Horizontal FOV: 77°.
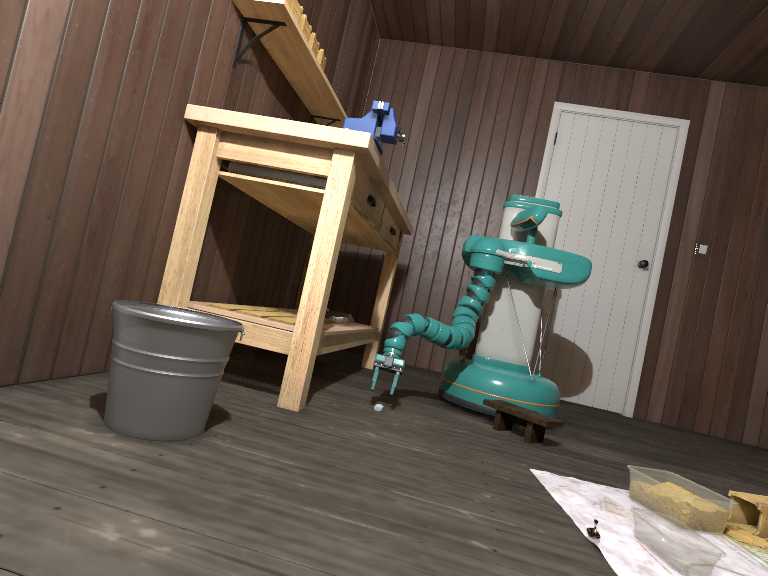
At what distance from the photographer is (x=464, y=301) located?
7.228 feet

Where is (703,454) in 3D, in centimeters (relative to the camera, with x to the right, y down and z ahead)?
(154.5, 80.5, 235.5)

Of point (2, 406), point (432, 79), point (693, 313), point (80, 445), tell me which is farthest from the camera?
point (432, 79)

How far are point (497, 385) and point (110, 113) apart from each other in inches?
65.99

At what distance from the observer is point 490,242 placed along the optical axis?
2196mm

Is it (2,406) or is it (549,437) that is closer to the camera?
(2,406)

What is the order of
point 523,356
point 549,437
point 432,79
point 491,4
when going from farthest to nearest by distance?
point 432,79, point 491,4, point 523,356, point 549,437

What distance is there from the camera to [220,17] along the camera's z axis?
1.66 m

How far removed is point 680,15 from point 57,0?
3.09m

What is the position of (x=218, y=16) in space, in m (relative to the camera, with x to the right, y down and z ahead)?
(-0.561, -0.921, 1.651)

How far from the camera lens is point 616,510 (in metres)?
1.20

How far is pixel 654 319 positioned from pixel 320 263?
2685 millimetres

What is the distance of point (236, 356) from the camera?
2274 millimetres

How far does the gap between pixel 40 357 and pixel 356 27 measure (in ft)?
8.88

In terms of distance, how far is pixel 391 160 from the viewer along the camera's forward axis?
11.834 feet

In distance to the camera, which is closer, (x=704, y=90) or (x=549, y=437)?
(x=549, y=437)

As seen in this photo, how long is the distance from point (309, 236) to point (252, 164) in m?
1.42

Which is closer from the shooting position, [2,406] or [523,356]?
[2,406]

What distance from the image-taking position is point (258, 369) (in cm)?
206.4

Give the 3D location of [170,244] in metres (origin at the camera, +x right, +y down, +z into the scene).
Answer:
(-0.723, -0.147, 1.650)

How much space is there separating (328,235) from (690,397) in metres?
2.90

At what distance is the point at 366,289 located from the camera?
3.57 metres

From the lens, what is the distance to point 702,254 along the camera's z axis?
324.2 cm
